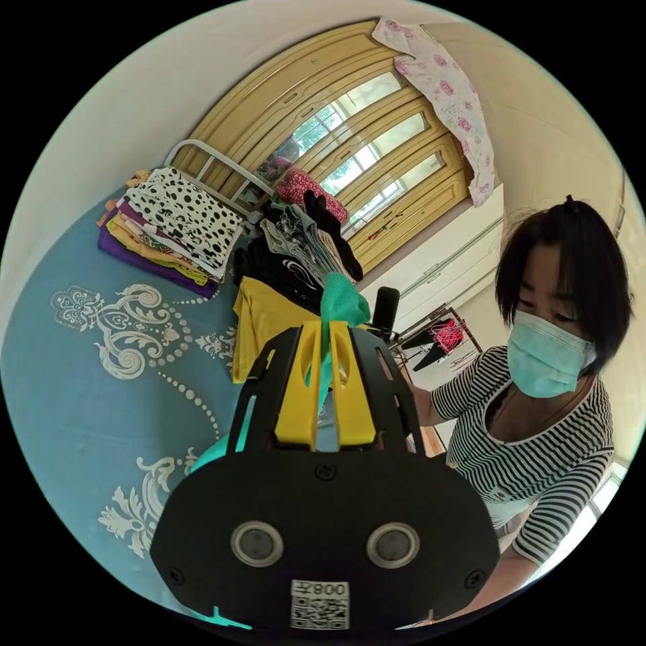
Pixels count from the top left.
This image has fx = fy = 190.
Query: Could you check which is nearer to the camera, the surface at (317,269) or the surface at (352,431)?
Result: surface at (352,431)
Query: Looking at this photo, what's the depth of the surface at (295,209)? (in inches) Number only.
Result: 27.8
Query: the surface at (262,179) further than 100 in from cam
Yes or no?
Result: No.
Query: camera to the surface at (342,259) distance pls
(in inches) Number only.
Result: 31.7
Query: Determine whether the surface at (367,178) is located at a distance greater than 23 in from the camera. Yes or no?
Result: Yes.
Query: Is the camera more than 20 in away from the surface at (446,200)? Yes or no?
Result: Yes.
